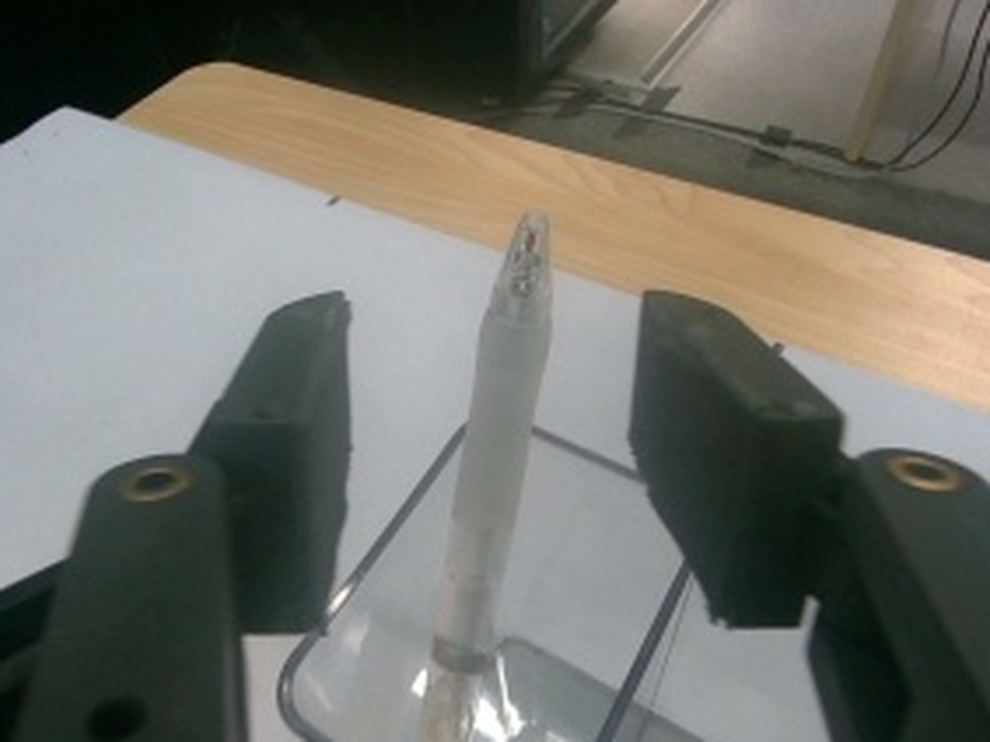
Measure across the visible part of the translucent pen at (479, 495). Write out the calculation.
Actual size: about 1.0 cm
Opposite edges: (457, 492), (515, 502)
Size in pixels = sqrt((515 - 457)^2 + (502 - 492)^2) = 59 px
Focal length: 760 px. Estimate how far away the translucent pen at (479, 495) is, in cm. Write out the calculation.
Depth = focal length * actual size / size in pixels = 760 * 1.0 / 59 = 12.9 cm
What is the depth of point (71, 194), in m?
0.38
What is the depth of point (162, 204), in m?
0.36
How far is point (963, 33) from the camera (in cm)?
148.3
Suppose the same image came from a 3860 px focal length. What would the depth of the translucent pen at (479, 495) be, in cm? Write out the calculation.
Depth = focal length * actual size / size in pixels = 3860 * 1.0 / 59 = 65.4 cm
